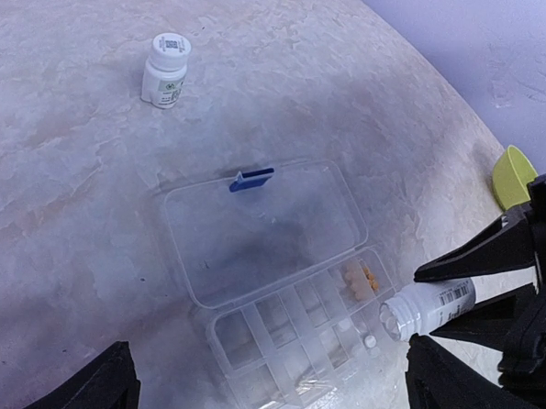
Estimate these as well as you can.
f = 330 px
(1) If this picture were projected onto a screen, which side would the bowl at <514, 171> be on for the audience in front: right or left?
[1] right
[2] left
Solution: 1
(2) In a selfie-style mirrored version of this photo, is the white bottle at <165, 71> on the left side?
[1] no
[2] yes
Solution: 1
